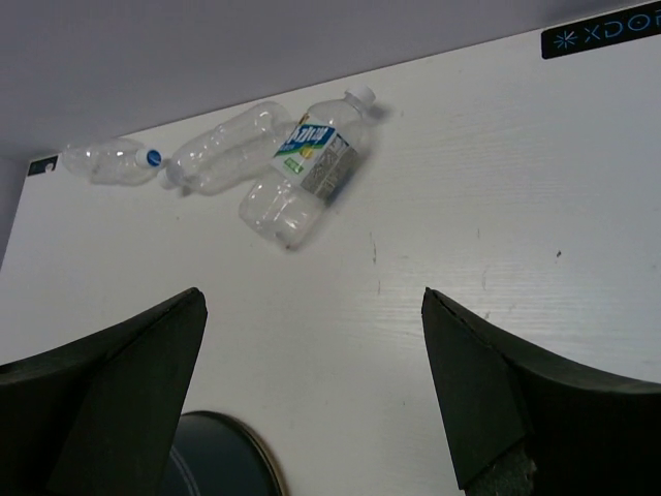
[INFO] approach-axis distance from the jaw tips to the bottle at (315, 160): 25.7 cm
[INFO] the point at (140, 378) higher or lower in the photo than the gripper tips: lower
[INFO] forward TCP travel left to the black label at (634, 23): 30.7 cm
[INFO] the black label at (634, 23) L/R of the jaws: right
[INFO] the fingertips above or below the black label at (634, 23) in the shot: below
